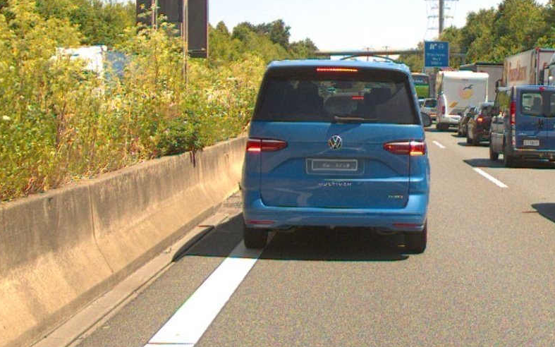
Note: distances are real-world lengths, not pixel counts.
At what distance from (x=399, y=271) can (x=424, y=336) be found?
2.87 meters

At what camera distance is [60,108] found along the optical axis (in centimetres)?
982

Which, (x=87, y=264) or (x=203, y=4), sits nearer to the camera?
(x=87, y=264)

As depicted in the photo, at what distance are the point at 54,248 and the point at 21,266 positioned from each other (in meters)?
0.79

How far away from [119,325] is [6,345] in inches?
43.1

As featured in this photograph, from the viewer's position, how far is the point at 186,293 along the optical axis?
909 cm

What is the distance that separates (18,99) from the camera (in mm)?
8819

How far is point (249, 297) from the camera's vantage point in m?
9.00

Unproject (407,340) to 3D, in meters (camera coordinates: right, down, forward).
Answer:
(0.84, 1.02, 7.35)

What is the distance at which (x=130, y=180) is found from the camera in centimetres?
1132

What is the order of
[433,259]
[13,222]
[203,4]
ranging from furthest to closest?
[203,4], [433,259], [13,222]

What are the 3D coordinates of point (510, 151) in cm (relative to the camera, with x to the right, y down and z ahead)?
(566, -48, 2744)

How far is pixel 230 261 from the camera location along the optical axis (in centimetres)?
1091

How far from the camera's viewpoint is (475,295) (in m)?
9.02

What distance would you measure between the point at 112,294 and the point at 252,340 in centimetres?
240

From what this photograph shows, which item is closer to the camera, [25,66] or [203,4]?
[25,66]

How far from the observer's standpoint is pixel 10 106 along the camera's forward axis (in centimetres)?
810

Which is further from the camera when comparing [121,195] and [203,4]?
[203,4]

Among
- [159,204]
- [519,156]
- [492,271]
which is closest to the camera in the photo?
[492,271]

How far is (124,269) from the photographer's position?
10.1m

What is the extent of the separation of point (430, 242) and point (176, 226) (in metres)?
3.00

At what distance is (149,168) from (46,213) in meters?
3.80

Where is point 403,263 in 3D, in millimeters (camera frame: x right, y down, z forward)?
(1204, 813, 10839)
